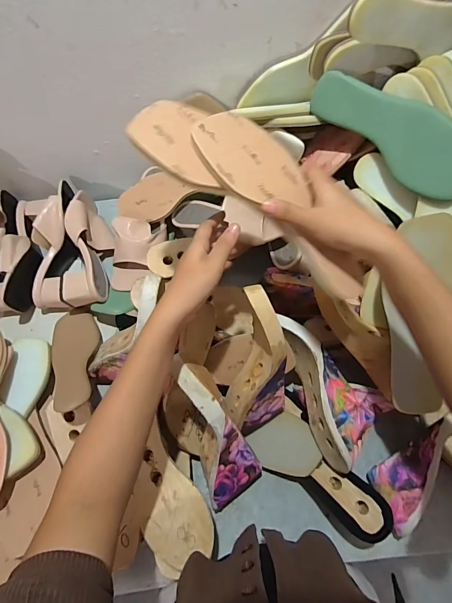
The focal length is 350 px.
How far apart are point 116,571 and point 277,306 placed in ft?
1.424

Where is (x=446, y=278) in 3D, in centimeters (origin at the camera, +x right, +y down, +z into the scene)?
(27.2, -2.8, 43.0)

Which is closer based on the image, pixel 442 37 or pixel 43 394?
pixel 442 37

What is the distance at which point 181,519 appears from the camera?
1.449 feet

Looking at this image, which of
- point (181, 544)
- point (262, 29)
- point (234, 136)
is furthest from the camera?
point (262, 29)

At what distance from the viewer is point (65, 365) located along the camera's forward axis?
55.3cm

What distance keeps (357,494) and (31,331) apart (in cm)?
58.8

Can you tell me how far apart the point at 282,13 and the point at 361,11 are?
104 millimetres

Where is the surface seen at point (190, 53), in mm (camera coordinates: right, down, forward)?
(-49, -347, 486)

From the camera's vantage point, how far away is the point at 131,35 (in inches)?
18.05

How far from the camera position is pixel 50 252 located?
2.050 feet

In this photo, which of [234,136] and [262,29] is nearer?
[234,136]

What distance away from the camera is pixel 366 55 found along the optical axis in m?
0.481

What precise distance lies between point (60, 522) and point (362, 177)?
1.775 ft

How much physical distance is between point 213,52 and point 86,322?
46.0cm

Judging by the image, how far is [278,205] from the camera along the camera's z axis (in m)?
0.346

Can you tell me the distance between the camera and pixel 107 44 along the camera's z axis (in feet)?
1.528

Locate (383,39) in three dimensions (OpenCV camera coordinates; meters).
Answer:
(0.196, -0.325, 0.431)

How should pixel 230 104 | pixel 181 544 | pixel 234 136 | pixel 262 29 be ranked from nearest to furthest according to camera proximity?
pixel 234 136 → pixel 181 544 → pixel 262 29 → pixel 230 104

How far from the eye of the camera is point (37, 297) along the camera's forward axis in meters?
0.606

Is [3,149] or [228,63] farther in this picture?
[3,149]

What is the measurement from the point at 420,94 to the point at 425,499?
1.727 ft

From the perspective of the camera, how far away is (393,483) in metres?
0.490
